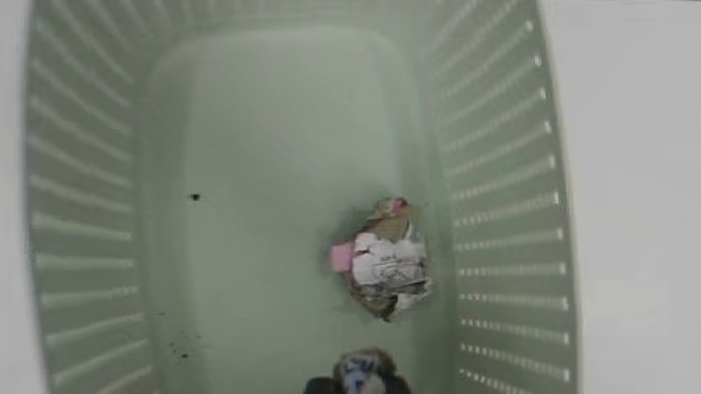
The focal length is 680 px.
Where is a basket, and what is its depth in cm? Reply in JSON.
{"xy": [79, 225], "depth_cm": 22.5}
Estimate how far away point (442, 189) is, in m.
0.29
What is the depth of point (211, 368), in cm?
28.2
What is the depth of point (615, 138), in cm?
31.6
